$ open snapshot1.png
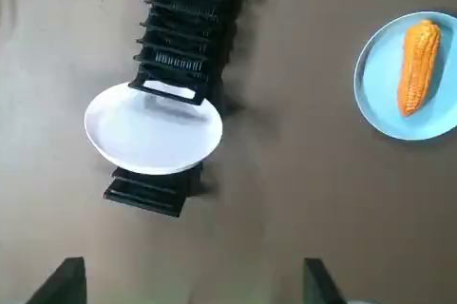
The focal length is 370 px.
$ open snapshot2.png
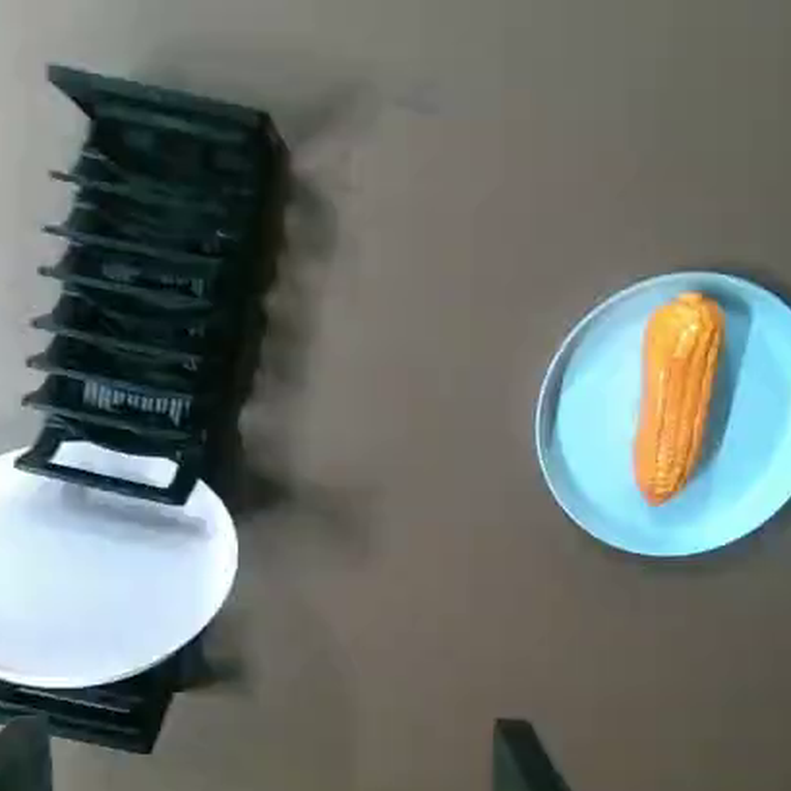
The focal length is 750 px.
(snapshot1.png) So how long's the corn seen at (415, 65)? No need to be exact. around 13 cm
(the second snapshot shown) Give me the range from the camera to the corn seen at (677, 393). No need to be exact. around 45 cm
